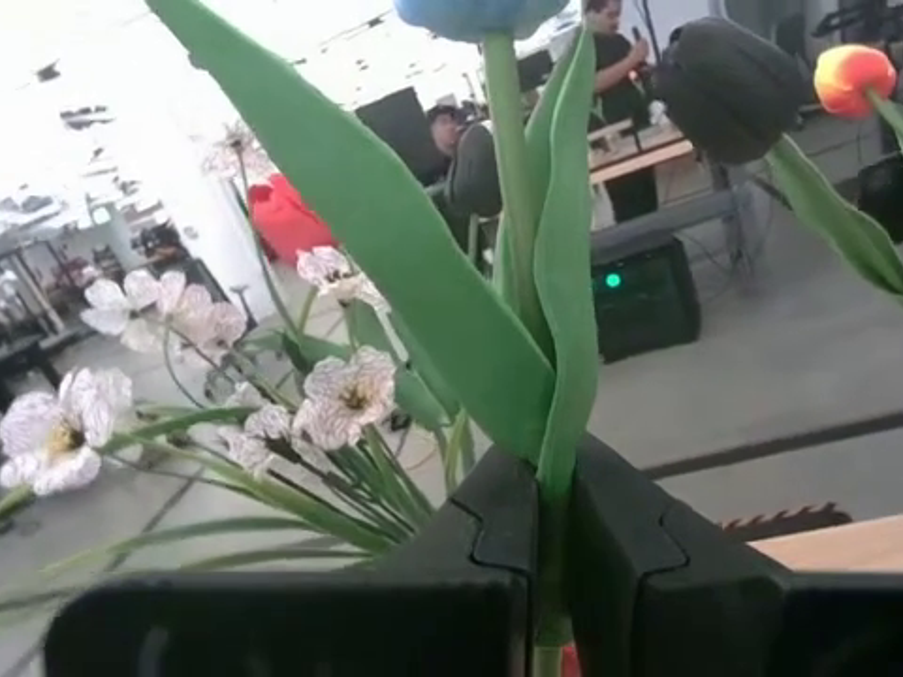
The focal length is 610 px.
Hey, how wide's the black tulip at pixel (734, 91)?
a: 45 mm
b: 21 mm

a

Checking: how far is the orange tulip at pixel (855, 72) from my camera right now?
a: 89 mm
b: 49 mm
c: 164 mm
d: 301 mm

d

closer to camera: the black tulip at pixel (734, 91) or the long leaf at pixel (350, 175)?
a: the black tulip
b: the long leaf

b

